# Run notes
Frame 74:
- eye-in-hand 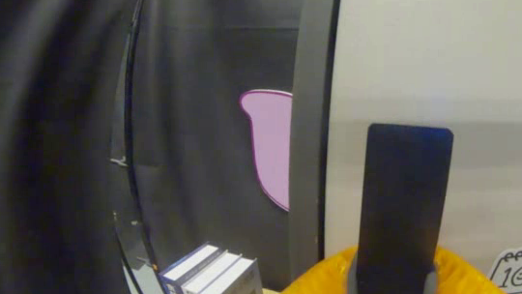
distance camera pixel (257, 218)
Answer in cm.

65.5 cm

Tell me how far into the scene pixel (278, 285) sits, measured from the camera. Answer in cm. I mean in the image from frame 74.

65.8 cm

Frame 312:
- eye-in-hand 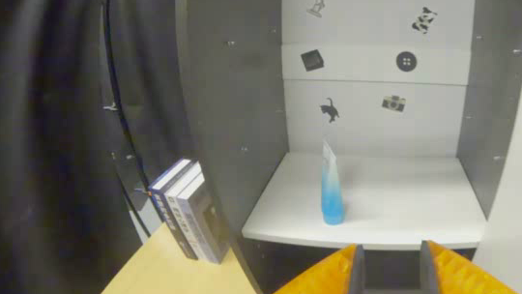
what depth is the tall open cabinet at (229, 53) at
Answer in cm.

37.4 cm

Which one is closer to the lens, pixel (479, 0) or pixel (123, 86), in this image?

pixel (479, 0)

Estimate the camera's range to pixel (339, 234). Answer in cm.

38.7 cm

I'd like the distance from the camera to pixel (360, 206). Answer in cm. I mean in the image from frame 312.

43.3 cm

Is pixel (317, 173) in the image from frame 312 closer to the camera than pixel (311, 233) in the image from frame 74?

no

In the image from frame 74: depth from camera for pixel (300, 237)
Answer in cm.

15.6 cm

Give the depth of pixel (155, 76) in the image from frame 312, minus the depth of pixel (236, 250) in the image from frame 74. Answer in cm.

15.1 cm

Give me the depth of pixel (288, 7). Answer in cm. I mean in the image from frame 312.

52.3 cm

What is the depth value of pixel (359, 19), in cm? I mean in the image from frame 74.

13.3 cm

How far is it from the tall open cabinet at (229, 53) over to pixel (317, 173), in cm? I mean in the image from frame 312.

27.6 cm

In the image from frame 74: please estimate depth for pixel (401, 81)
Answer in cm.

13.0 cm

